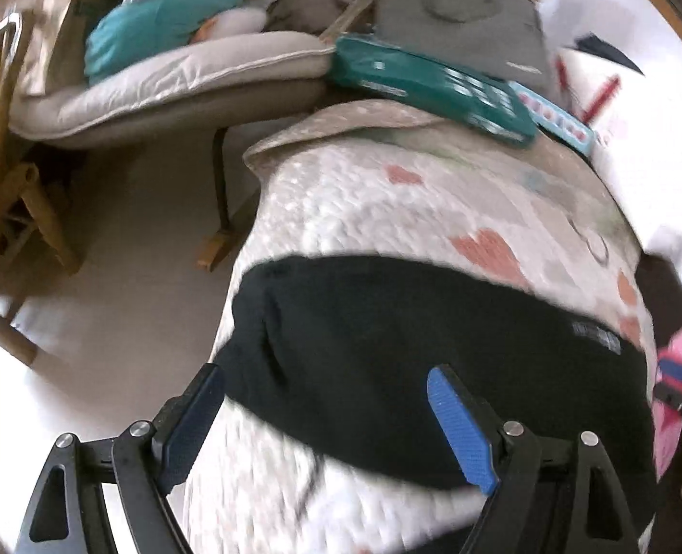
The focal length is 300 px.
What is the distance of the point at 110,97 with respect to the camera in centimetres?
22.9

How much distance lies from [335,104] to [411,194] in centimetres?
16.8

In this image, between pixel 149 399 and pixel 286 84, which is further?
pixel 149 399

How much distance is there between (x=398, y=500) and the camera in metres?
0.139

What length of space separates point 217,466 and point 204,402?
115 mm

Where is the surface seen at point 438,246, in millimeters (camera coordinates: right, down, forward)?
(88, -28, 259)

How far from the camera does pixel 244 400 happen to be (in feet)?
0.554

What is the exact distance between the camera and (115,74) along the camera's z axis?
0.230 metres

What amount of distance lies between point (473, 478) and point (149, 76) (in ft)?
1.390

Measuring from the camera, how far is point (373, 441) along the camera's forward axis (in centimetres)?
15.4

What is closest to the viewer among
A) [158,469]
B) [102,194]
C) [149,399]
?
[158,469]

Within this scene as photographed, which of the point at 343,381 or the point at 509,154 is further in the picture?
the point at 509,154

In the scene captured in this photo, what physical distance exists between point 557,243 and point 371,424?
35.9 cm

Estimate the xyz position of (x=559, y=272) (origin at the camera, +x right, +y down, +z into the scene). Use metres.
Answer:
(0.274, -0.008, 0.297)

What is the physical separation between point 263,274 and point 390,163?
0.672 feet

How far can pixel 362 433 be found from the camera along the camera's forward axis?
0.156m

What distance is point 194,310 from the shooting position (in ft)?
1.711

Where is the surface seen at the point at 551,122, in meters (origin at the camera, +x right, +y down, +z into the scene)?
(0.413, -0.301, 0.409)

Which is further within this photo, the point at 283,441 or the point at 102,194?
the point at 102,194

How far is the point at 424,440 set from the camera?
0.504 feet

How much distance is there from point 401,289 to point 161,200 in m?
0.720

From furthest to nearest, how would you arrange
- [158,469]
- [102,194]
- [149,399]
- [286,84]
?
[102,194] → [149,399] → [286,84] → [158,469]

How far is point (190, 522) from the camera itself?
0.136 meters
